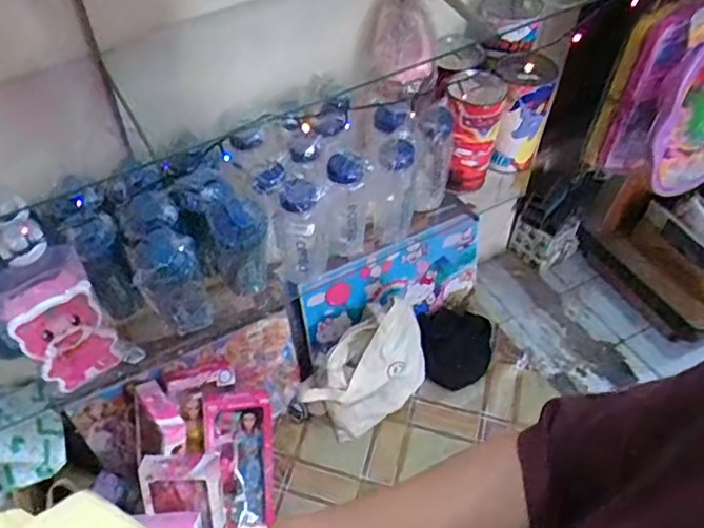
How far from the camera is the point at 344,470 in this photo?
1.440 metres

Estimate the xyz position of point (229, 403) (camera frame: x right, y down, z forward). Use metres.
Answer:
(-0.250, 0.286, 1.240)

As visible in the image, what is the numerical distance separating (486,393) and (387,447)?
0.282 metres

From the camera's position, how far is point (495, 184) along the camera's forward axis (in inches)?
47.30

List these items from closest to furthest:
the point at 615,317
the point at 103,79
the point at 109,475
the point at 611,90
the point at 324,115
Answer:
the point at 103,79 < the point at 324,115 < the point at 611,90 < the point at 109,475 < the point at 615,317

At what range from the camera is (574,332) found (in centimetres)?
162.8

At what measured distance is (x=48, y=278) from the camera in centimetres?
82.6

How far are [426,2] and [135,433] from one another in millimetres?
1006

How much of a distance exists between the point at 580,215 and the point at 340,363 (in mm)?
710

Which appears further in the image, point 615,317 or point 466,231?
point 615,317

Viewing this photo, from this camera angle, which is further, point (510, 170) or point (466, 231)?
point (466, 231)

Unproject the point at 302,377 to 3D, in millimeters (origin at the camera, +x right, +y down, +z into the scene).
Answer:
(-118, 268, 1447)

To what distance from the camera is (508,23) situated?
1070 millimetres

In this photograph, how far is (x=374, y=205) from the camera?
1.171m

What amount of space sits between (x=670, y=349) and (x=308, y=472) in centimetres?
92.9

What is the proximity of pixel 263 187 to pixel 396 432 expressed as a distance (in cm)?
80.1

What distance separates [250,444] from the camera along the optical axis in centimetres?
126.6

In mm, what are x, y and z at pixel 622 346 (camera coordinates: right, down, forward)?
(671, 206, 1581)

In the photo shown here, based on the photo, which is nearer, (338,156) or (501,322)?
(338,156)

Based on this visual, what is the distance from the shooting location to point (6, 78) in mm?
841

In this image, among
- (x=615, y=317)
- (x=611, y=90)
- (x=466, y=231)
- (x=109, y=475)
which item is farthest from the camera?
(x=615, y=317)

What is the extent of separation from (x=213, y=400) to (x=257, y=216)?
520 mm

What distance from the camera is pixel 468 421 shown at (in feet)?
4.928
